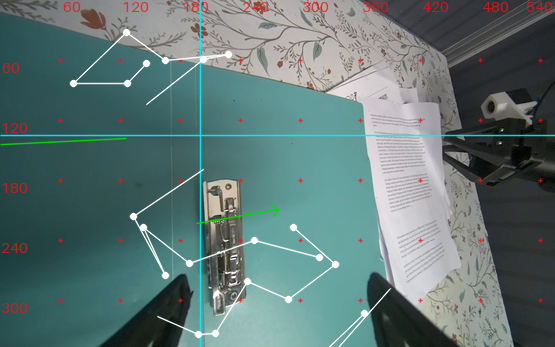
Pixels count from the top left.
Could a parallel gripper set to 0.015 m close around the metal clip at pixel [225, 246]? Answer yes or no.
No.

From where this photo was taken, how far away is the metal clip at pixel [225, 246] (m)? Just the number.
0.166

